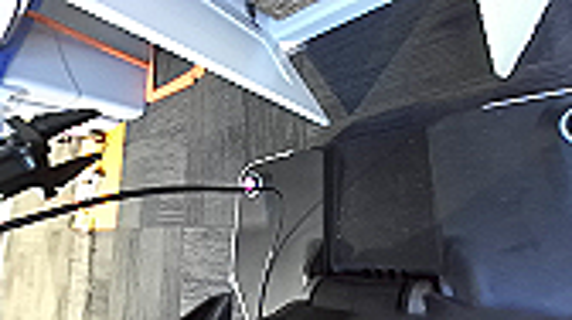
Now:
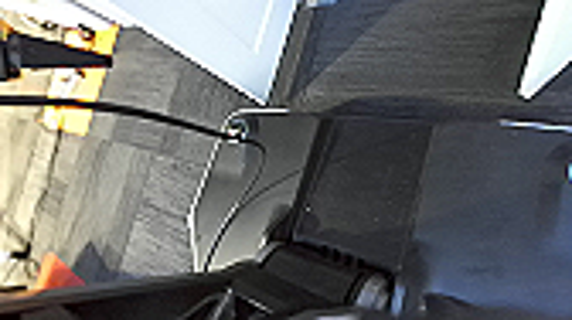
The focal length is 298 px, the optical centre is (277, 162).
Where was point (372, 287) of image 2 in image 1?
[419, 294]
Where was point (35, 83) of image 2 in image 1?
[63, 195]
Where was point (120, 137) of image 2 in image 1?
[148, 220]
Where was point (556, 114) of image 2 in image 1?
[541, 81]
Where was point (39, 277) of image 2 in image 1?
out of view
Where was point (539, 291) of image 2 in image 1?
out of view
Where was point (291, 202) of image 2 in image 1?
[320, 235]
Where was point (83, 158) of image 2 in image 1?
[118, 251]
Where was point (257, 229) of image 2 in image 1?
[296, 269]
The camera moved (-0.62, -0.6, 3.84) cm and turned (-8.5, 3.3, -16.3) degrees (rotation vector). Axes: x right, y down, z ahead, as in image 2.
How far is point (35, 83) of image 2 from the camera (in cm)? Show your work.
In image 1: (63, 195)
Lens distortion: small
With the camera's turn undone = (63, 195) rotated by (8.5, -3.3, 16.3) degrees = (39, 84)
Parallax in x = 39 − 35 = 4 px, too small to triangulate
Depth by eye ≈ 199.5 cm
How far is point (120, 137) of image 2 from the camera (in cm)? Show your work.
In image 1: (148, 220)
Lens distortion: small
With the camera's turn undone = (148, 220) rotated by (8.5, -3.3, 16.3) degrees = (123, 135)
Parallax in x = 123 − 120 = 3 px, too small to triangulate
Depth by eye ≈ 134.3 cm
